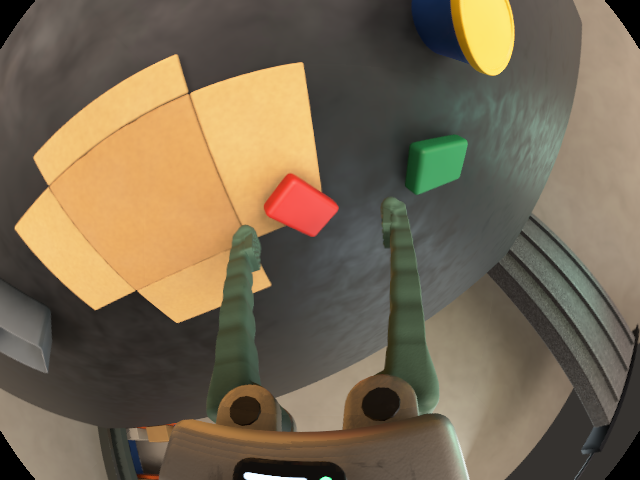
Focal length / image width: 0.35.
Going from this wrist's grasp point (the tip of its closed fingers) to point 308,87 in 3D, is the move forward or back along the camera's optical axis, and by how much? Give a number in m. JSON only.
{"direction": "back", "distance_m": 0.034}

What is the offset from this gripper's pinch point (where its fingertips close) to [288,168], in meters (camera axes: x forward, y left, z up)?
(0.002, 0.024, 0.046)

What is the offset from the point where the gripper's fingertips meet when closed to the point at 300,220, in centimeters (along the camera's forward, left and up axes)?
(1.9, 1.6, 0.5)

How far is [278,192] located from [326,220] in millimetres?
55

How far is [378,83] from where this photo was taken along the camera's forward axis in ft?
0.51

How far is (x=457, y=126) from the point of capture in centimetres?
22.4

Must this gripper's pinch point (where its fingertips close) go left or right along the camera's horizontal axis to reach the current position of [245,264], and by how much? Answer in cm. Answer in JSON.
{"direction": "left", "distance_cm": 4.2}

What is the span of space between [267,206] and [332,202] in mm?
58

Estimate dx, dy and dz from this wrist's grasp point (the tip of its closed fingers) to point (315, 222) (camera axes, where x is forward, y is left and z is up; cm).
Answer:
(2.9, 0.3, 0.4)

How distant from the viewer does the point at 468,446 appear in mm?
1330

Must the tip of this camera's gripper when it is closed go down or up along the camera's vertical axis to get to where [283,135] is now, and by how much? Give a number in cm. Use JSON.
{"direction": "up", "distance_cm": 6.6}

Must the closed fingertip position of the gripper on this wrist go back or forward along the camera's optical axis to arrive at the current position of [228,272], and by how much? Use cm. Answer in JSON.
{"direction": "back", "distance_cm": 5.5}

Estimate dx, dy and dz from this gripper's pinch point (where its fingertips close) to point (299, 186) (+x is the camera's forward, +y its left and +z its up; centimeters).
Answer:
(-0.3, 1.5, 2.9)

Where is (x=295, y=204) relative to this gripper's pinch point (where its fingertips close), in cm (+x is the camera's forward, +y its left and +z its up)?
(0.6, 1.9, 1.7)

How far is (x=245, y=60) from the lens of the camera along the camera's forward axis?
0.356 feet

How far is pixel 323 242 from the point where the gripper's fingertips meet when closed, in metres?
0.09

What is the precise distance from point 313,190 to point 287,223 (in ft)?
0.12

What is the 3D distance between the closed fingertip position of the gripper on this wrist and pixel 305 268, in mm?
114

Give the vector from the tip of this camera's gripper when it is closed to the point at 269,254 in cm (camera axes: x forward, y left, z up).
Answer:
(6.1, 5.2, -2.8)

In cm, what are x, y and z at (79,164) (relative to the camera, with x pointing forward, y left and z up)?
(8.6, 17.2, 5.4)
